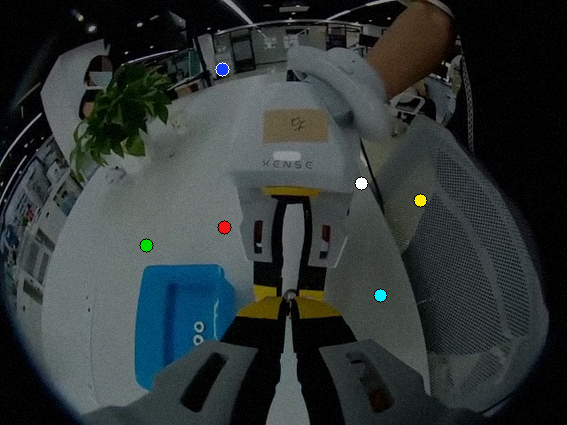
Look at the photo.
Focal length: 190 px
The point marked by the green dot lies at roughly 27.3 cm from the camera.
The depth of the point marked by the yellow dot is 23.9 cm.
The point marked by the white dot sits 31.8 cm from the camera.
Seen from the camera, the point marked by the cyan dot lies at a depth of 19.5 cm.
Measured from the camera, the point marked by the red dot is 28.5 cm away.
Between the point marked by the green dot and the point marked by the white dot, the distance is 41.7 cm.
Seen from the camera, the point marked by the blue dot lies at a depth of 406.2 cm.
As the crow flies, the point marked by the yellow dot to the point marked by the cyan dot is 15.9 cm.
